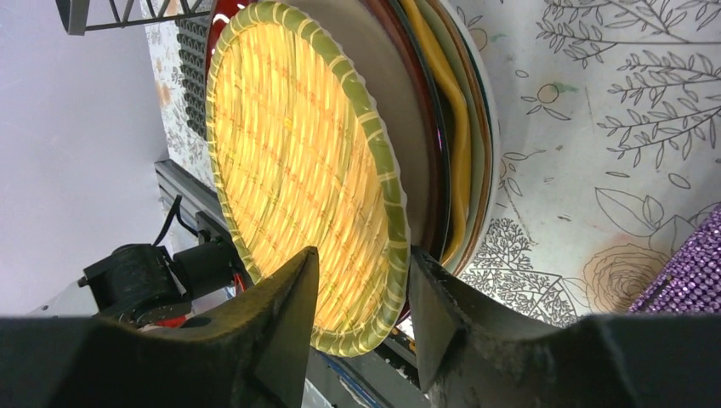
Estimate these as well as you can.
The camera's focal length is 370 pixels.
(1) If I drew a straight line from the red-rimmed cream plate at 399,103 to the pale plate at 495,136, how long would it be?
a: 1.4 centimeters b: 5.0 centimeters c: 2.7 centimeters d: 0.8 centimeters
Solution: b: 5.0 centimeters
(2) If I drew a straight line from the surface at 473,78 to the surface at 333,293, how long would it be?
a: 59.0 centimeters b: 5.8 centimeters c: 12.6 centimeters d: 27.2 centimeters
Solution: c: 12.6 centimeters
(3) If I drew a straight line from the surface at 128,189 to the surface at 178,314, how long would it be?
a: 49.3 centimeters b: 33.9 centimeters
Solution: b: 33.9 centimeters
